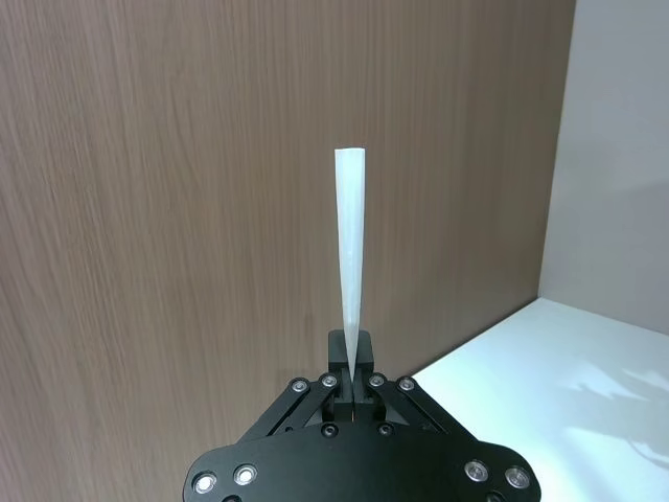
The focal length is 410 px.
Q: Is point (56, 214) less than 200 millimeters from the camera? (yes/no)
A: No
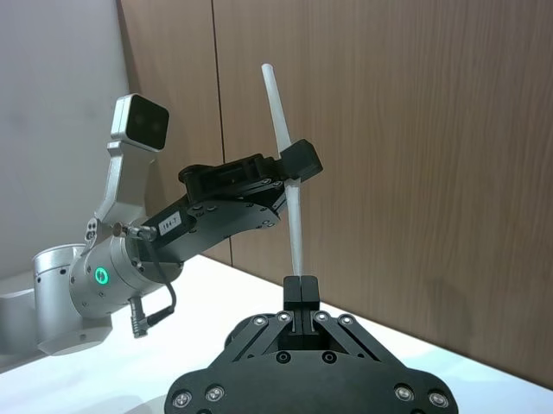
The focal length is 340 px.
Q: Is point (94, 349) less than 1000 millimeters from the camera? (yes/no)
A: Yes
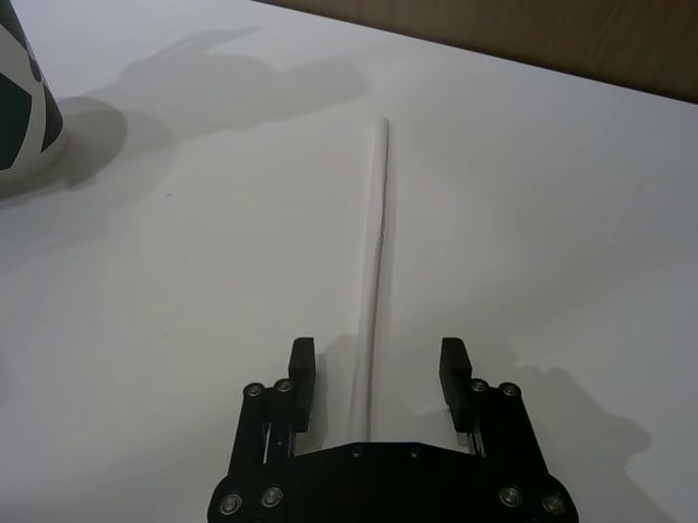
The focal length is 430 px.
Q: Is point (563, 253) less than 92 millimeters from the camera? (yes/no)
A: No
